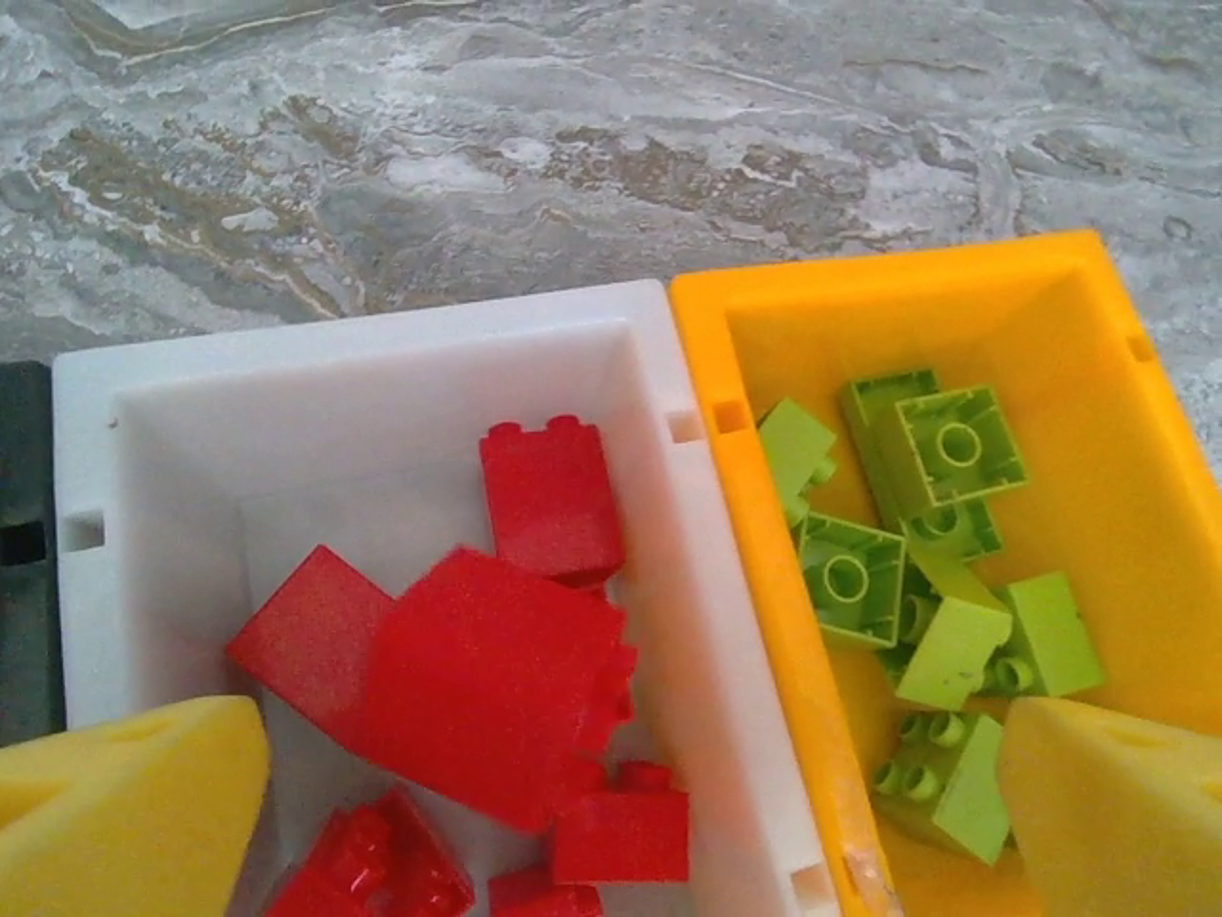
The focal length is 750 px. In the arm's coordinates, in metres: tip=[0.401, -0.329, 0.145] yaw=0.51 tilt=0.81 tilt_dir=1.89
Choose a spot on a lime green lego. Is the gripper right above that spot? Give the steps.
Lime green lego: at (940, 791)
Going straight down, the gripper lands at: (577, 738)
Gap right in the image ≈ 0.098 m
Gap up in the image ≈ -0.013 m
Image right, in the arm's axes = (cos(yaw), sin(yaw)) = (cos(0.51), sin(0.51)) = (0.873, 0.488)
Image up, in the arm's axes = (-sin(yaw), cos(yaw)) = (-0.488, 0.873)
Move = gap right * image right + gap up * image up = 0.098 * (0.873, 0.488) + (-0.013) * (-0.488, 0.873) = (0.092, 0.036) m
Goal = tip + move = (0.401, -0.329) + (0.092, 0.036) = (0.493, -0.293) m
Length of the move = sqrt(0.092^2 + 0.036^2) = 0.099 m
Lined up (within 0.02 m)? 0.099 >= 0.02, so no
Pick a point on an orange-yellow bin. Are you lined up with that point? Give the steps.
Orange-yellow bin: at (1033, 319)
Going straight down, the gripper lands at: (577, 738)
Gap right in the image ≈ 0.124 m
Gap up in the image ≈ 0.106 m
Image right, in the arm's axes = (cos(yaw), sin(yaw)) = (cos(0.51), sin(0.51)) = (0.873, 0.488)
Image up, in the arm's axes = (-sin(yaw), cos(yaw)) = (-0.488, 0.873)
Move = gap right * image right + gap up * image up = 0.124 * (0.873, 0.488) + 0.106 * (-0.488, 0.873) = (0.057, 0.153) m
Goal = tip + move = (0.401, -0.329) + (0.057, 0.153) = (0.458, -0.176) m
Length of the move = sqrt(0.057^2 + 0.153^2) = 0.163 m
Lined up (within 0.02 m)? 0.163 >= 0.02, so no
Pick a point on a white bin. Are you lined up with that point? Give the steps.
White bin: at (222, 453)
Going straight down, the gripper lands at: (577, 738)
Gap right in the image ≈ -0.080 m
Gap up in the image ≈ 0.061 m
Image right, in the arm's axes = (cos(yaw), sin(yaw)) = (cos(0.51), sin(0.51)) = (0.873, 0.488)
Image up, in the arm's axes = (-sin(yaw), cos(yaw)) = (-0.488, 0.873)
Move = gap right * image right + gap up * image up = -0.080 * (0.873, 0.488) + 0.061 * (-0.488, 0.873) = (-0.100, 0.014) m
Goal = tip + move = (0.401, -0.329) + (-0.100, 0.014) = (0.301, -0.315) m
Length of the move = sqrt((-0.100)^2 + 0.014^2) = 0.101 m
Lined up (within 0.02 m)? 0.101 >= 0.02, so no
